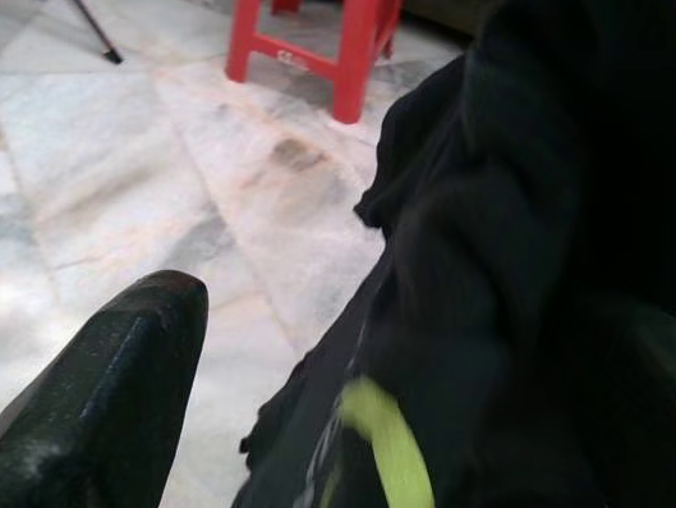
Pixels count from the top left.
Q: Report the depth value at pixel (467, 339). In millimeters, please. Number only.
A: 74
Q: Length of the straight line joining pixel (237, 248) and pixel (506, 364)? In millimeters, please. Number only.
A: 918
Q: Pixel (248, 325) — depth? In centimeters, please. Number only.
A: 89.5
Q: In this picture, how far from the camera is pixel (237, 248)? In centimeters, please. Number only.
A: 96.9
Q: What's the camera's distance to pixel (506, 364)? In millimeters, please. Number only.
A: 77
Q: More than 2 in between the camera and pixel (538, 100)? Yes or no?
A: Yes.
